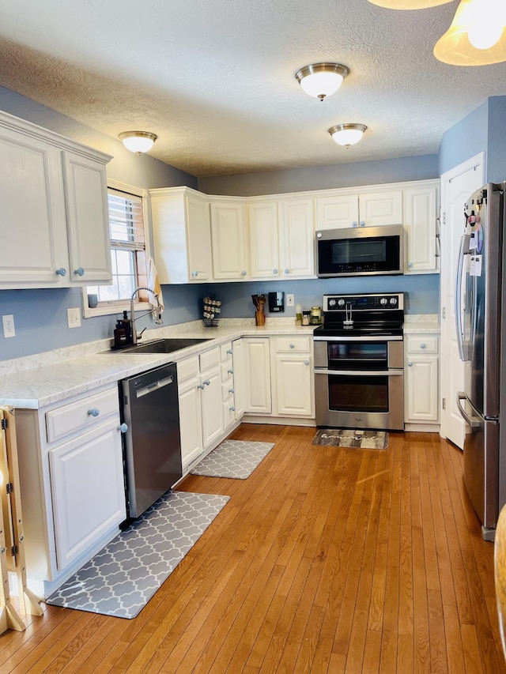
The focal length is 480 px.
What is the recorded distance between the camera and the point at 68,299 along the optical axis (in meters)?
3.05

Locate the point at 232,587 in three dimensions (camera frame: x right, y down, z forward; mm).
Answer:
(-90, 1121, 2162)

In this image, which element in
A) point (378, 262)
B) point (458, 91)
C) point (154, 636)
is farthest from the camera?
point (378, 262)

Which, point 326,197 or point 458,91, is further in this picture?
point 326,197

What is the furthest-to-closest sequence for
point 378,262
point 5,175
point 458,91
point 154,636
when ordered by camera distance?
point 378,262, point 458,91, point 5,175, point 154,636

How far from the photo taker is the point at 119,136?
3.49 m

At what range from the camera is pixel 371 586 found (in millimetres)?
2131

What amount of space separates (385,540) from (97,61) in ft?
9.18

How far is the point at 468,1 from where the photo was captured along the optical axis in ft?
4.84

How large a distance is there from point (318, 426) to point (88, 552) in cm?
247

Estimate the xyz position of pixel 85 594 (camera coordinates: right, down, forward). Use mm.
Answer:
(-743, 1144, 2146)

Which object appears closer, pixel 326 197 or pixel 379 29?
pixel 379 29

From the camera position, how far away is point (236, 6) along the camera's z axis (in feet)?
6.46

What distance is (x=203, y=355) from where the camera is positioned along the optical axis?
11.9ft

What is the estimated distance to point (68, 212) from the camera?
2609 mm

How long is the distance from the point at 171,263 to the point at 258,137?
4.10 ft

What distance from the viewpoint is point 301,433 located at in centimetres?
432

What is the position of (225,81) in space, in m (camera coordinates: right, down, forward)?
(-0.15, -1.41, 2.67)

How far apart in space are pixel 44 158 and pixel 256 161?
8.05ft

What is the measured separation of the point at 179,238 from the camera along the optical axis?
4113 millimetres

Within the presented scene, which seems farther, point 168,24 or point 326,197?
point 326,197

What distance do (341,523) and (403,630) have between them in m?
0.85

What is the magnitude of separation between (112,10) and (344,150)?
2681 mm
